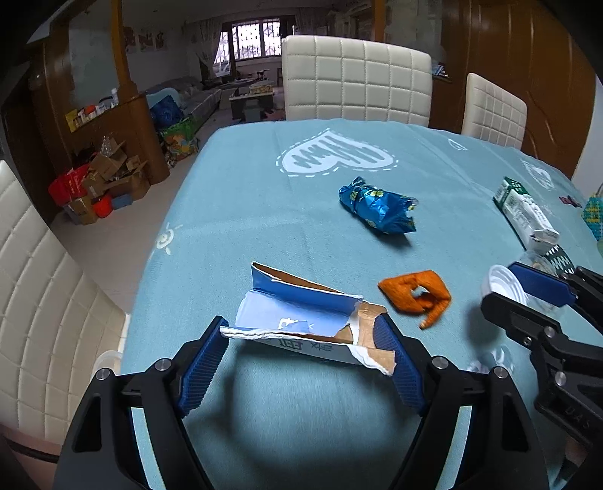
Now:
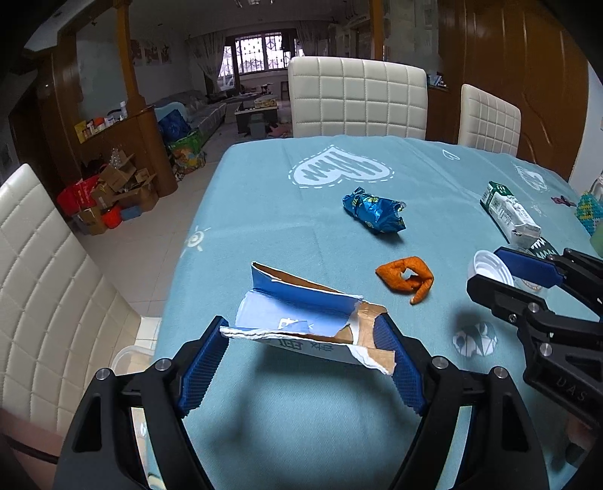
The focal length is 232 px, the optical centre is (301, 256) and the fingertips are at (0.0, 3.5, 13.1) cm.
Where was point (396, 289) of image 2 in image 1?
[404, 311]
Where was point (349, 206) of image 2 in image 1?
[346, 200]
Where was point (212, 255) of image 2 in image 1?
[184, 257]
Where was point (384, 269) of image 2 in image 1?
[390, 285]
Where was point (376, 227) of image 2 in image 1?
[380, 227]
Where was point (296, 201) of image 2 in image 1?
[285, 193]
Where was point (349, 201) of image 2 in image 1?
[347, 194]
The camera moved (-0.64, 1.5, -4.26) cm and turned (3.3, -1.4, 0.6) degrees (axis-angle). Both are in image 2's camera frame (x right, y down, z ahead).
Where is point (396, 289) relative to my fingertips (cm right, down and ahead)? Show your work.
Match in image 1: (404, 311)
Lens distortion: small
With the camera's turn undone = (404, 311) rotated by (-3.3, 1.4, -0.6) degrees = (413, 325)
Disparity in y = 325 - 289 = 36 px
Pixels from centre = 325 - 256 = 69 px
Depth = (focal length × move down - pixels from centre × move ahead) / disparity = (232 × 1.5 - 69 × (-4.26)) / 36 = (348 - (-293.94)) / 36 = 641.94 / 36 = 17.8 cm
Right of the camera ≈ 7.7 cm
Down from the camera ≈ 2.8 cm
Offset = (right, down, depth) - fingertips = (7.7, 2.8, 17.8) - (0.0, 3.5, 13.1) = (7.7, -0.7, 4.7) cm
Is that point where the fingertips would close? no
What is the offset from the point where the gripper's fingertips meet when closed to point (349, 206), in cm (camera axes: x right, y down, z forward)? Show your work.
Match in image 1: (346, 200)
Lens distortion: small
With the camera's turn undone = (346, 200) rotated by (-3.3, 1.4, -0.6) degrees = (351, 213)
Disparity in y = 213 - 206 = 7 px, too small to triangulate
Depth by eye ≈ 25.2 cm
Right of the camera ≈ 5.3 cm
Down from the camera ≈ -5.6 cm
Offset = (right, down, depth) - fingertips = (5.3, -5.6, 25.2) - (0.0, 3.5, 13.1) = (5.3, -9.1, 12.1) cm
Is that point where the fingertips would close? no
